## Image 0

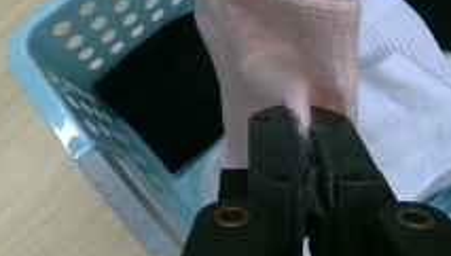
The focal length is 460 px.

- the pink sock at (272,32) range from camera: 12 cm
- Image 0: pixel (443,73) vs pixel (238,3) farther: Pixel (443,73)
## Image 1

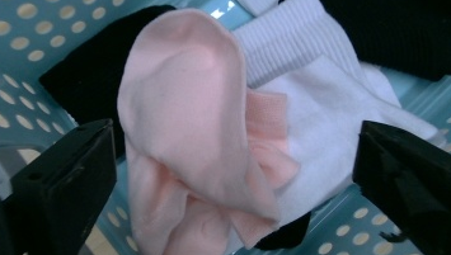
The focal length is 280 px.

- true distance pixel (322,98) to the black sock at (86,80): 14 cm
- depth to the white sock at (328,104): 16 cm
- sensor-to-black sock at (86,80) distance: 17 cm
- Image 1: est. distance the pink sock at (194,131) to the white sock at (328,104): 8 cm
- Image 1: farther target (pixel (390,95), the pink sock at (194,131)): Pixel (390,95)
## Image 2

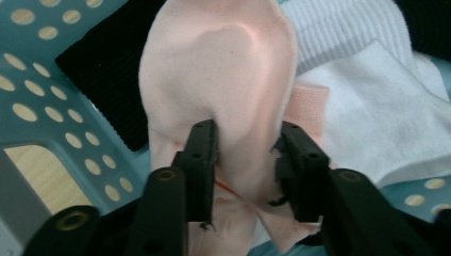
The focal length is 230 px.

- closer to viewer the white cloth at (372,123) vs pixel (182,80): Pixel (182,80)
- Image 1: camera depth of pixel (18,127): 11 cm
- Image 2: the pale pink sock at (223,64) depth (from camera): 9 cm
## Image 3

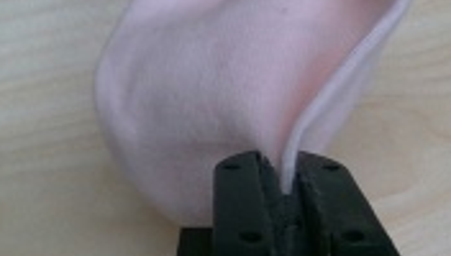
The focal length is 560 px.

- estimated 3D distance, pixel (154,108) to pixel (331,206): 6 cm
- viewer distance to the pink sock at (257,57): 12 cm
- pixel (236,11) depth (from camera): 13 cm
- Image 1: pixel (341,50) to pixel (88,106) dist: 16 cm
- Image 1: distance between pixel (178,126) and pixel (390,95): 14 cm
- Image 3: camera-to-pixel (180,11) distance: 15 cm
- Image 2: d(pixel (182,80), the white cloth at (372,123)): 10 cm
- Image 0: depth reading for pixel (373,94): 25 cm
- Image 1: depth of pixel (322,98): 16 cm
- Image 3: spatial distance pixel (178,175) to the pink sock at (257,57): 4 cm
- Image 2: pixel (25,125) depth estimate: 9 cm
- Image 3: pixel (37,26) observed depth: 17 cm
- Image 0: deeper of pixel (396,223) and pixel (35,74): Pixel (35,74)
